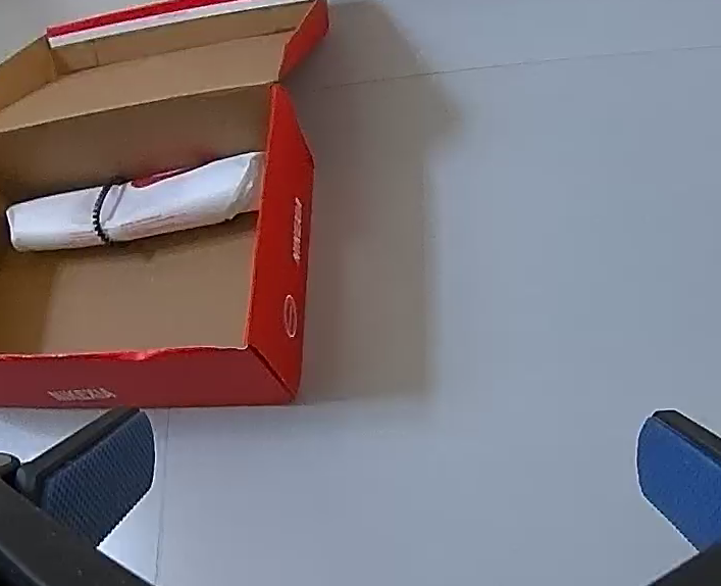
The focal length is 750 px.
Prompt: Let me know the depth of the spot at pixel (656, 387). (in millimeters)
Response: 493 millimeters

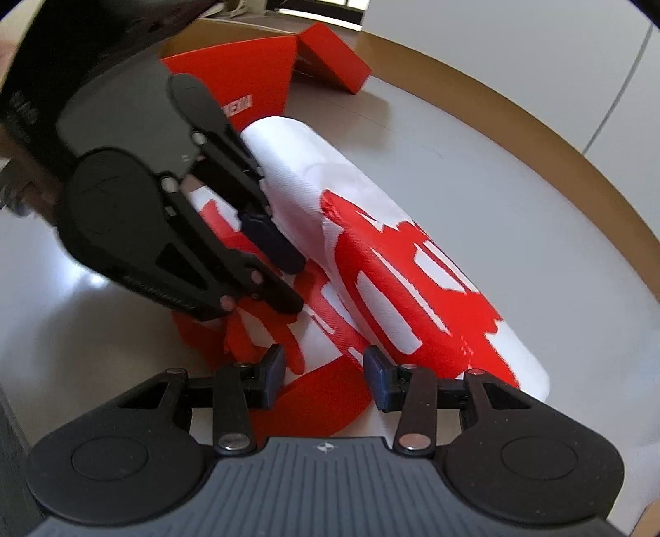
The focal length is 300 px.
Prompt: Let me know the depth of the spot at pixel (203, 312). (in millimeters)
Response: 111 millimeters

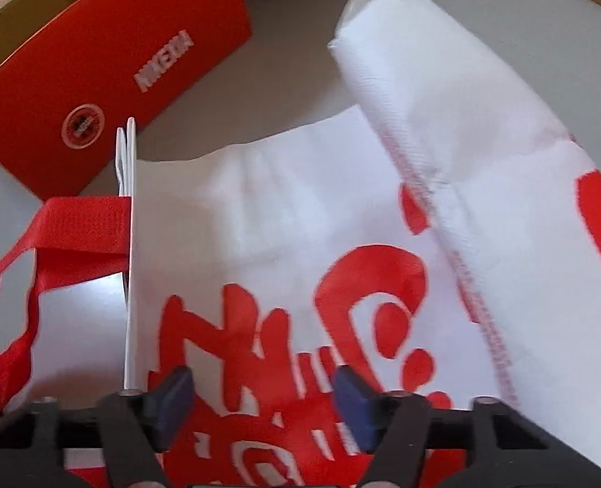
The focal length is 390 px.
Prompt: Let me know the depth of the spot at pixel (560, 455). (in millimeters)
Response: 57 millimeters

